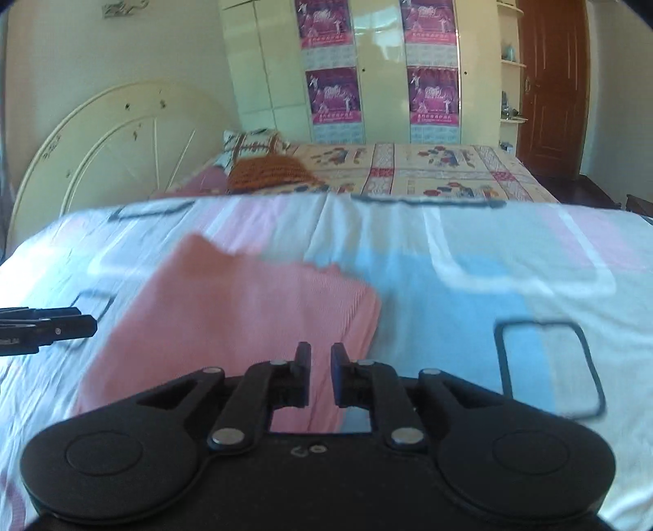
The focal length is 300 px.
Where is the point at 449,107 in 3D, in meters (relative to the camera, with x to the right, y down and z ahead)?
(0.955, -1.269, 1.848)

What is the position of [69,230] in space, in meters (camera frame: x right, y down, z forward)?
(-0.642, -0.126, 0.575)

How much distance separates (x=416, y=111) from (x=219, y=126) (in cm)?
143.1

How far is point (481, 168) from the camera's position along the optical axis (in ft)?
4.219

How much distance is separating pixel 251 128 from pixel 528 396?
2.548 meters

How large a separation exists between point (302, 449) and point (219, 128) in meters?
2.241

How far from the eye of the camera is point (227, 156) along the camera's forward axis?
149.0cm

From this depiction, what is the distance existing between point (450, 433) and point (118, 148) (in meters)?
1.547

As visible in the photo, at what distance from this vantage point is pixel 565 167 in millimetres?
2187

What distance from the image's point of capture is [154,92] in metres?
1.221

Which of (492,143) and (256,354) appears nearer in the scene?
(256,354)

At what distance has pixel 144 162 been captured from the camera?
127.4cm

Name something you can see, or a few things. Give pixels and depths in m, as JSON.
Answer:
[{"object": "sheet", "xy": [531, 286], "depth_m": 0.269}, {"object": "cream headboard", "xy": [110, 155], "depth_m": 1.052}, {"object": "orange cushion", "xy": [269, 174], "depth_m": 1.280}]

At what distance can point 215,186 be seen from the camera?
4.406 feet

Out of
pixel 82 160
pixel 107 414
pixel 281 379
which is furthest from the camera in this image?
pixel 82 160

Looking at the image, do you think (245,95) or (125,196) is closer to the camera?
(125,196)

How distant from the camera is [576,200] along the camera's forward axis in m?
1.893

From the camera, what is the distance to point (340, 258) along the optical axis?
34.8 cm
